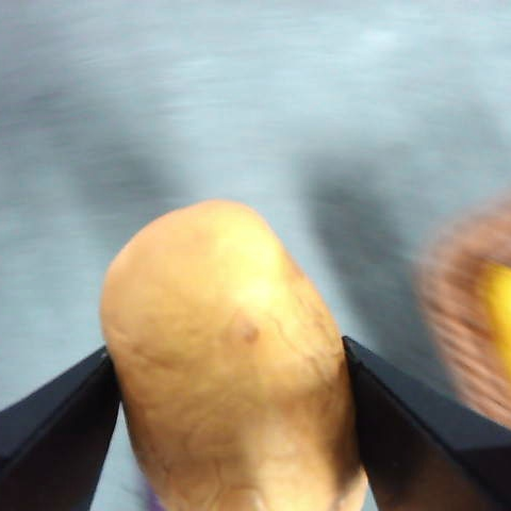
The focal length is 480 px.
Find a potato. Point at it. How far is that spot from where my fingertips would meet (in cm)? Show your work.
Where the fingertips would meet: pixel (231, 353), depth ≈ 13.3 cm
Potato: pixel (221, 335), depth ≈ 9.5 cm
Forward = object depth − fingertip depth = 9.5 − 13.3 = -3.8 cm
Right of the fingertips ≈ -0.2 cm
Down from the fingertips ≈ -1.1 cm
Distance = √(forward² + right² + down²) = √((-3.8)² + (-0.2)² + (-1.1)²) = 4.0 cm
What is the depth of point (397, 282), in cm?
35.5
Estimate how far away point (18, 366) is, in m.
0.264
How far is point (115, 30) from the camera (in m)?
0.318
